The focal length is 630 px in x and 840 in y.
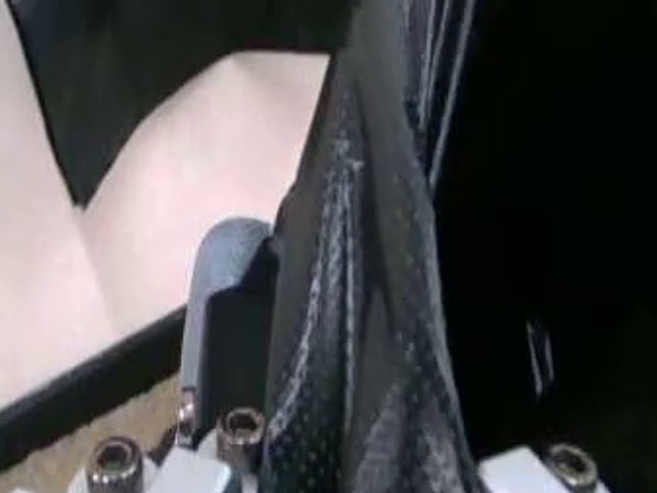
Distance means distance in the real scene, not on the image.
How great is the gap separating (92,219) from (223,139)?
0.386ft

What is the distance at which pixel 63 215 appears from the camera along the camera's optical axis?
1.516ft

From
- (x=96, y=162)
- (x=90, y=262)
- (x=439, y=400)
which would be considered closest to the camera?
(x=439, y=400)

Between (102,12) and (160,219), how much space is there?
0.548 ft

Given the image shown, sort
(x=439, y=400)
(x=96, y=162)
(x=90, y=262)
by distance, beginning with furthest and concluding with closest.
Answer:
1. (x=90, y=262)
2. (x=96, y=162)
3. (x=439, y=400)

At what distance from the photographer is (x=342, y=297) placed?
0.088 m

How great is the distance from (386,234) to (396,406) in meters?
0.018

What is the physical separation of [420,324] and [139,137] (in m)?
0.428

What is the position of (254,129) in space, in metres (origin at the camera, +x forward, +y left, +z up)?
(0.535, 0.064, 0.074)

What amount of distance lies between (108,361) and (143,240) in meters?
0.094

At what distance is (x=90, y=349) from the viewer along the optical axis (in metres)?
0.529

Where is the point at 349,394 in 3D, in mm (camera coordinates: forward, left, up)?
(84, -3, -15)

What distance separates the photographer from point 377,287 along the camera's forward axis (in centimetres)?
8.5

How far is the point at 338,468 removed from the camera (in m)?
0.084

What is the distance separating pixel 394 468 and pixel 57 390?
1.668ft

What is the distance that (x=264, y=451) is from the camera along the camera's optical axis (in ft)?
0.291

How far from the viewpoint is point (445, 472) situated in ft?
0.257

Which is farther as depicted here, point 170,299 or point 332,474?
point 170,299

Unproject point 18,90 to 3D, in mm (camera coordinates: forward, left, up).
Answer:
(405, 209, 80)

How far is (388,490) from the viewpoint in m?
0.078

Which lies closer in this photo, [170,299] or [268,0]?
[268,0]

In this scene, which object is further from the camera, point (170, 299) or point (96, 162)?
point (170, 299)

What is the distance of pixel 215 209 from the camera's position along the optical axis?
1.783 feet
